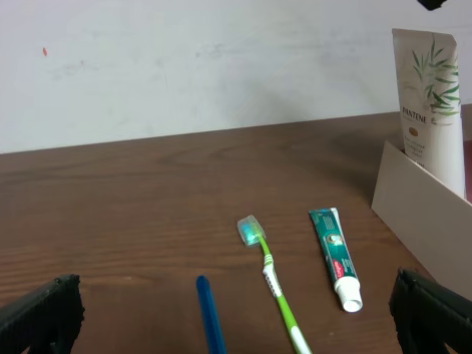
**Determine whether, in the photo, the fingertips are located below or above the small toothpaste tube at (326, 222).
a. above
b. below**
b.

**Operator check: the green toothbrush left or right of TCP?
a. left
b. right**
b.

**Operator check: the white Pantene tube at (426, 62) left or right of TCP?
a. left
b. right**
b.

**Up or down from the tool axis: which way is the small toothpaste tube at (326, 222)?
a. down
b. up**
a.

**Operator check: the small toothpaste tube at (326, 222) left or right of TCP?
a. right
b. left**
a.

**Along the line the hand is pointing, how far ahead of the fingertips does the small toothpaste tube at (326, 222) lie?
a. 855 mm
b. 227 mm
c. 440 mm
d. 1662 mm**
b.

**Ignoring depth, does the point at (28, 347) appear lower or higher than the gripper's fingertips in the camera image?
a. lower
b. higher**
a.

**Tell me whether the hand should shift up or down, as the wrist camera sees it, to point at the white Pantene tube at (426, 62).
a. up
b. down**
a.

